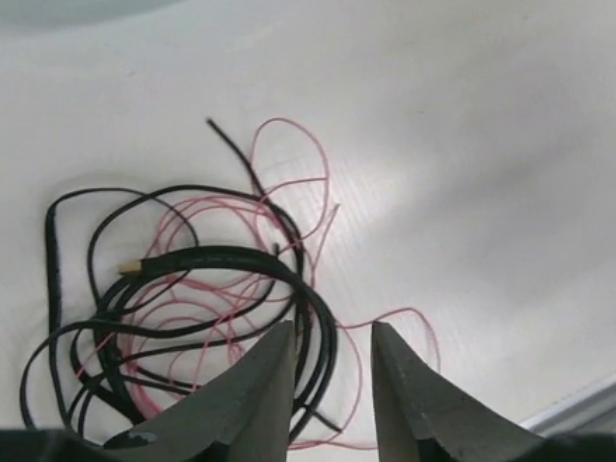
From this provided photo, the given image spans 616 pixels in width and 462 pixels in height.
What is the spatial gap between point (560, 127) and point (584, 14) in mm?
79

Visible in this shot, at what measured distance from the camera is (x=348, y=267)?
349 millimetres

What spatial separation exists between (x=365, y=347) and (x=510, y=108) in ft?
0.61

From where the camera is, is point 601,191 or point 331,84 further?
point 601,191

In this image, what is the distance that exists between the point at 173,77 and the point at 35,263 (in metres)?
0.13

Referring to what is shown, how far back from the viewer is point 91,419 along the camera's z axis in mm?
322

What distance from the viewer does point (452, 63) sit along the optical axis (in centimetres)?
36.0

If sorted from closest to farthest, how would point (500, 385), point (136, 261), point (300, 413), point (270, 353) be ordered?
point (270, 353) → point (136, 261) → point (300, 413) → point (500, 385)

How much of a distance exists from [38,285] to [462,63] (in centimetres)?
29.3

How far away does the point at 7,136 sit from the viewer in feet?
1.04

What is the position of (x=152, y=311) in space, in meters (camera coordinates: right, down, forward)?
(-0.092, 0.048, 0.328)

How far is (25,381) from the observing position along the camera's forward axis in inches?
12.28

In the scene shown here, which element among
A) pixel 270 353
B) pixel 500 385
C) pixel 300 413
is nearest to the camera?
pixel 270 353

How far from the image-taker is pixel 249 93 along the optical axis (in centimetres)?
33.8

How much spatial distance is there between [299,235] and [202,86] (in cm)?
10.5

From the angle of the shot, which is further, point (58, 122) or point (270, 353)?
point (58, 122)

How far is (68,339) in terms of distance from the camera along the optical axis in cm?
31.9

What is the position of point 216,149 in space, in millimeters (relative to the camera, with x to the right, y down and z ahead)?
(-54, -48, 335)

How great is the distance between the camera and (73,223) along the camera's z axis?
32.2cm

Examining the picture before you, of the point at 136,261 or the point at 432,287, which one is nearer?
the point at 136,261

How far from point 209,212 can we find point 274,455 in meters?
0.24

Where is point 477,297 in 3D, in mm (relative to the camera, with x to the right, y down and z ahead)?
(115, 45, 364)

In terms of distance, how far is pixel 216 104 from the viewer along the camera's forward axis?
0.34 m
